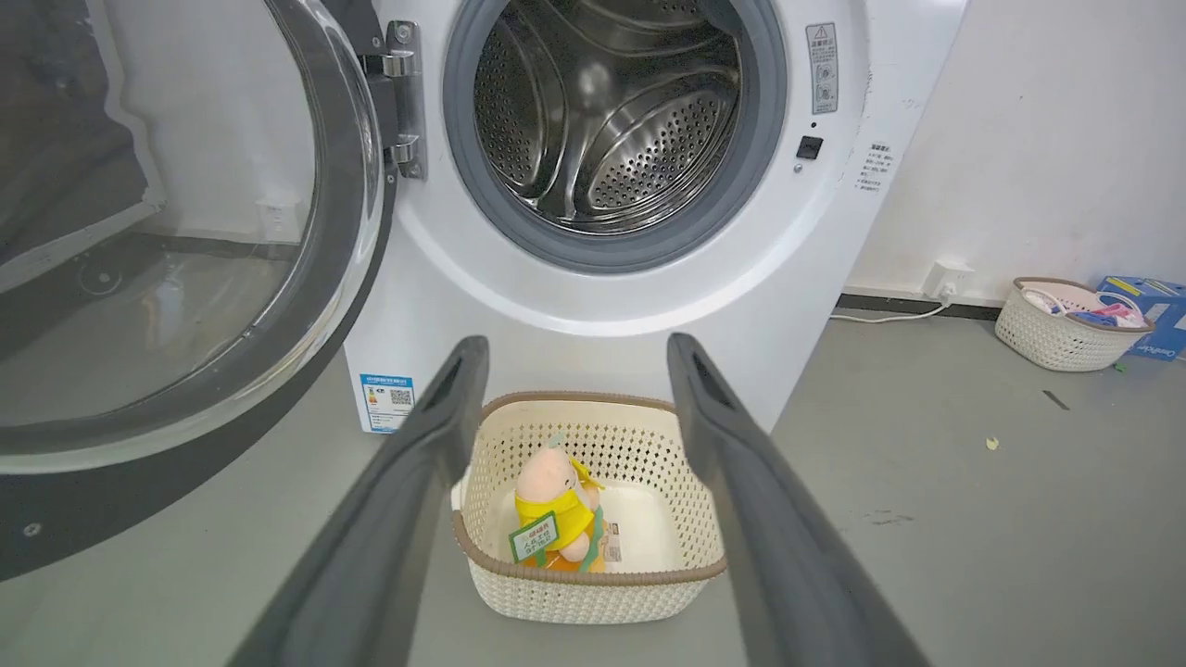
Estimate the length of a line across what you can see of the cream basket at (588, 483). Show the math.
Physical span: about 25.6 cm
Opposite edges: (588, 394), (588, 623)
Apparent span = 623 - 394 = 229 px
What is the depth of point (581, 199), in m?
0.876
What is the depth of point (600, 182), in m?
0.857
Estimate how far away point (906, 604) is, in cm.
55.7
